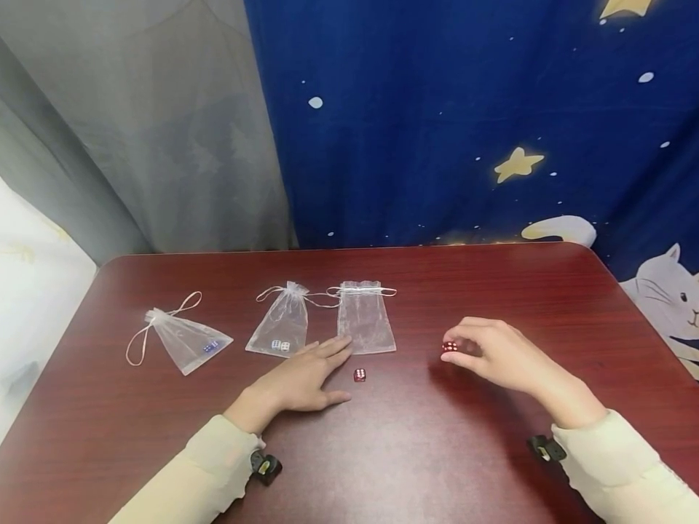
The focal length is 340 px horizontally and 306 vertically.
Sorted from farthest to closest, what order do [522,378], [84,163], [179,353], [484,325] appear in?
[84,163] → [179,353] → [484,325] → [522,378]

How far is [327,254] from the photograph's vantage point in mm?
708

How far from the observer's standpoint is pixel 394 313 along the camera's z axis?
1.976ft

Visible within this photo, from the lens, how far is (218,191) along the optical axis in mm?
570

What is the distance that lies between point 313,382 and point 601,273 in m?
0.596

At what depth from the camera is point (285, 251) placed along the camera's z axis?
2.335ft

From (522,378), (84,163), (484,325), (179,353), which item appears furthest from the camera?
(84,163)

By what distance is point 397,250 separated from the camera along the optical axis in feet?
2.369

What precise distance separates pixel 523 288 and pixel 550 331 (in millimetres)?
101

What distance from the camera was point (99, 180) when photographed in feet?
1.989

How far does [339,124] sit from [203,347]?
0.426 metres

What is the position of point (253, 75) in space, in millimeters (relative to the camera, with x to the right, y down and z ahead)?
(-126, -271, 445)

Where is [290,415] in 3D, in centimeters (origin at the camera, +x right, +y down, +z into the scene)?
(-8.4, 24.0, 48.3)

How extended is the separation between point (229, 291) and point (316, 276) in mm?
164

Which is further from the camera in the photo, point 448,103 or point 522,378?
point 448,103

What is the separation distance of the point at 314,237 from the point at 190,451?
43.4 centimetres

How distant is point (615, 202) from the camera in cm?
64.9

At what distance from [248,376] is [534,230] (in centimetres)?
61.7

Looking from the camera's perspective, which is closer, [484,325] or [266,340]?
[484,325]

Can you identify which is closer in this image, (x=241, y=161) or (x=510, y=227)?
(x=241, y=161)

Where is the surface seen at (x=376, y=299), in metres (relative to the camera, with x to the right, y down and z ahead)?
(0.047, 0.074, 0.608)

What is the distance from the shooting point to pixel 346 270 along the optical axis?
675 mm

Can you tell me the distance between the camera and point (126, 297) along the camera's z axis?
0.606m
